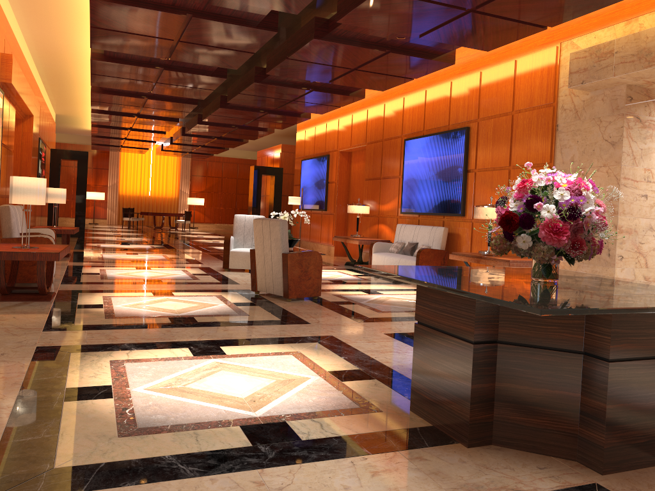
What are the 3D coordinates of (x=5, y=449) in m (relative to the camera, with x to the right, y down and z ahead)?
(-1.34, 0.95, 2.37)

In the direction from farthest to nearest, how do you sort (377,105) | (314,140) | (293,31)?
(314,140) > (377,105) > (293,31)

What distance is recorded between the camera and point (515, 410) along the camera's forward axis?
264 centimetres

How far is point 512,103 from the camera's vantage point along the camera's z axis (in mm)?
8276

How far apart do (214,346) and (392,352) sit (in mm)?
1373

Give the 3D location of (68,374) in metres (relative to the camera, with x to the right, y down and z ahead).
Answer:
(-1.57, 0.92, 3.44)

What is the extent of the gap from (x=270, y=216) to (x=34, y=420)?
637 inches

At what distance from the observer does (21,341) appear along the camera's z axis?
4158 millimetres

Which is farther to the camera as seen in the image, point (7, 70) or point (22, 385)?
point (7, 70)

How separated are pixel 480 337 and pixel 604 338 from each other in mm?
518

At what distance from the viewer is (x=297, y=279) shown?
666 centimetres

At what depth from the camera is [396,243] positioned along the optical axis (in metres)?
10.4

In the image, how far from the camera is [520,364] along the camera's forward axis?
264 cm

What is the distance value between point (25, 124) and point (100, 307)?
750 centimetres

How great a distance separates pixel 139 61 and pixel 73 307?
5011mm

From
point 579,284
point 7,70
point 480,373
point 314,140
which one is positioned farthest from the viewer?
point 314,140

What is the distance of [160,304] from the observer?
6016 mm

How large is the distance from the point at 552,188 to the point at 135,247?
12.1 m

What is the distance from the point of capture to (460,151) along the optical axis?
30.5 ft

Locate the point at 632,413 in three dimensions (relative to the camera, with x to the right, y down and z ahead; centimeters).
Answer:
(133, 83, 247)

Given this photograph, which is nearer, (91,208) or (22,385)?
(22,385)

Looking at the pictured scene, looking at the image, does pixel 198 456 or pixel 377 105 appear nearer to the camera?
pixel 198 456

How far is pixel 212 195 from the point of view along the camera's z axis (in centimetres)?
2933
